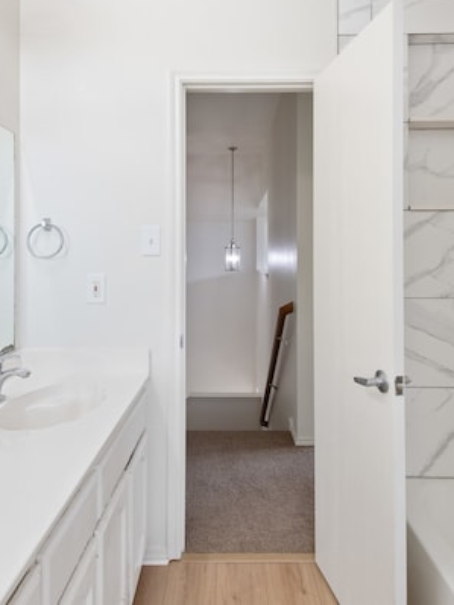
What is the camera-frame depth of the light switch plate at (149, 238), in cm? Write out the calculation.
Opposite edges: (150, 225), (150, 256)
True span across the line of sight ≈ 13.4 cm
Span in the image = 256 − 225 = 31 px
Focal length ≈ 420 px
Depth = focal length × true span / span in the image = 420 × 13.4 / 31 = 181.5 cm
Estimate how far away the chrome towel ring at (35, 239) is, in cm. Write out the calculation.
Opposite edges: (45, 217), (45, 260)
True span across the line of sight ≈ 18.2 cm
Span in the image = 260 − 217 = 43 px
Depth = focal length × true span / span in the image = 420 × 18.2 / 43 = 177.8 cm
